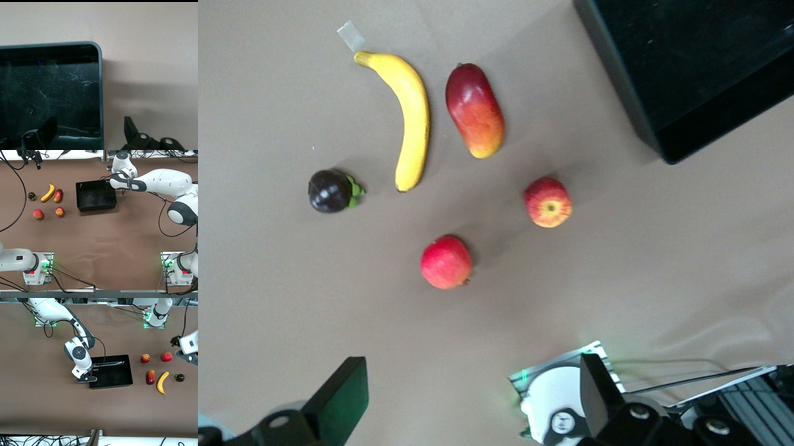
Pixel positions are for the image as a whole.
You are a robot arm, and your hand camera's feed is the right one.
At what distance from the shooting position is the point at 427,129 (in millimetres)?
492

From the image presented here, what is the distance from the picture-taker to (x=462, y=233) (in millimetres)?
584

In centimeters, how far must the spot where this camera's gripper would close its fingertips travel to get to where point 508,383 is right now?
62.2

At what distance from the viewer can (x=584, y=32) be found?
47.1 centimetres

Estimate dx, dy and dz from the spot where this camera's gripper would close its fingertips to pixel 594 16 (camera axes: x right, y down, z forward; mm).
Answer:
(114, -289, 220)

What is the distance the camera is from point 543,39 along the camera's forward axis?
0.473 metres

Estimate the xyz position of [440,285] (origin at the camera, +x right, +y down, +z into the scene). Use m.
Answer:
(-0.089, 0.090, 0.552)

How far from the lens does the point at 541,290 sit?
25.11 inches

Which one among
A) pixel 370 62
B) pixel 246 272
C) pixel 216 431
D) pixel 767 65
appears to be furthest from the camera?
pixel 246 272

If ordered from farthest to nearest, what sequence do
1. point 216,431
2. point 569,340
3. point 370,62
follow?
point 569,340 > point 370,62 > point 216,431

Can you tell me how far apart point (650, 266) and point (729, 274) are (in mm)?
152

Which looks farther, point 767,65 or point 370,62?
point 767,65

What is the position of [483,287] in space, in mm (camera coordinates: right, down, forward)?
(-27, 105, 629)

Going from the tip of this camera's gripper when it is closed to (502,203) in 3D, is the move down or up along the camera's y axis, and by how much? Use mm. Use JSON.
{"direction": "up", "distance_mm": 98}

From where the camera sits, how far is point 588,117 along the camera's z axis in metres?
0.518

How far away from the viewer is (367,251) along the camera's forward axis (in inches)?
23.16

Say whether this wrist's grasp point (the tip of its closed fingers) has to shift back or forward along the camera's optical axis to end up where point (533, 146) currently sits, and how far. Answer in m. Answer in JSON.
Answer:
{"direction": "forward", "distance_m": 0.367}

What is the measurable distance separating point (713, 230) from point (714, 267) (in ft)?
0.257

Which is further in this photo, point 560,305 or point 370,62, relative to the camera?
point 560,305

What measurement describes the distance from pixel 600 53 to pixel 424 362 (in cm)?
60.8

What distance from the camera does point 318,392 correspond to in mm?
120

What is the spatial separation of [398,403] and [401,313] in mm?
230

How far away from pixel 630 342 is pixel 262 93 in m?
0.736

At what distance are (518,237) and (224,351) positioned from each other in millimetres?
583

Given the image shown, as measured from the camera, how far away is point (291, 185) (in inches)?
21.09

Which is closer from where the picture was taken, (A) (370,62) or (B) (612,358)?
(A) (370,62)

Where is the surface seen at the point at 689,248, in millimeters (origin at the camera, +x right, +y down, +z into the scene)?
(329, 37, 617)
